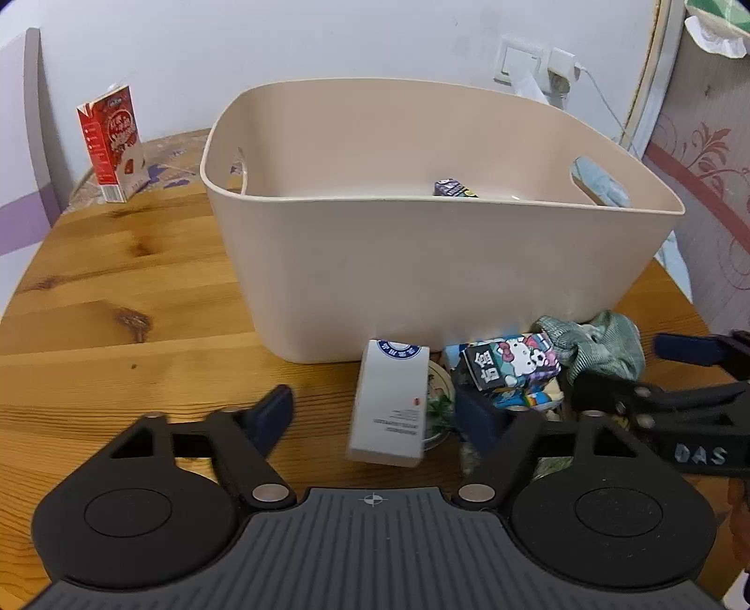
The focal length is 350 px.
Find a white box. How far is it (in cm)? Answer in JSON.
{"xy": [386, 433], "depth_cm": 14.2}
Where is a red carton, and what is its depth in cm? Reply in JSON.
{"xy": [108, 119], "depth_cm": 24.3}
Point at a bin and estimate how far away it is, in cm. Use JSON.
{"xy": [345, 250], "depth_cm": 12.4}
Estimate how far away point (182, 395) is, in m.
0.18
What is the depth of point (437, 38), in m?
0.43
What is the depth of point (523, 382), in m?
0.15
